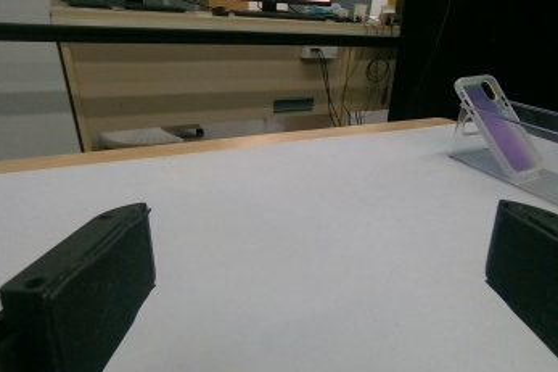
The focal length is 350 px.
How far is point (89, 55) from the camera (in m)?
1.20
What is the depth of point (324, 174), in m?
0.41
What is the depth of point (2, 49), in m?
1.07
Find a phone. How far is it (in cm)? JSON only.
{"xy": [488, 107], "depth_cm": 45.2}
